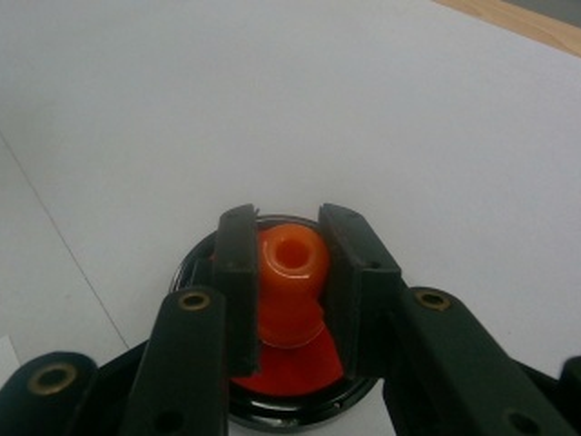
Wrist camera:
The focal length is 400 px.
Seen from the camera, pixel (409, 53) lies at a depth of 9.7 inches.
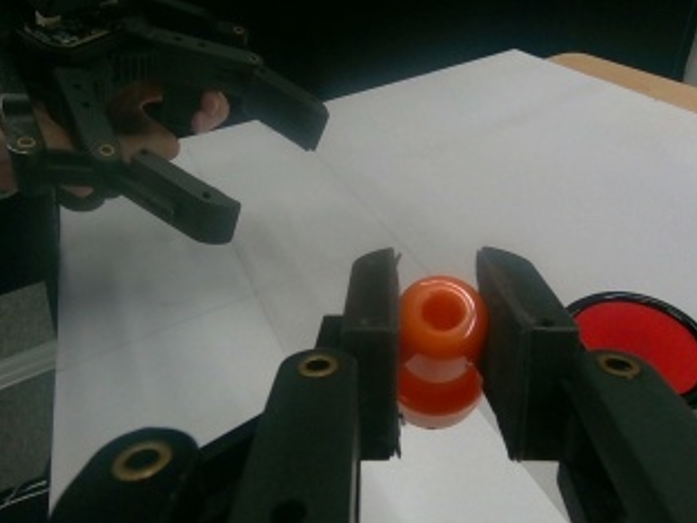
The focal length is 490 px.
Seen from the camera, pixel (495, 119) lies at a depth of 16.6 inches.
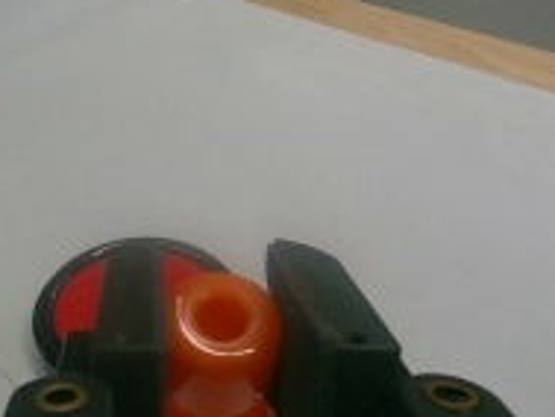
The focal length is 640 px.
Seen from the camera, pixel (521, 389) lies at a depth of 8.0 inches.
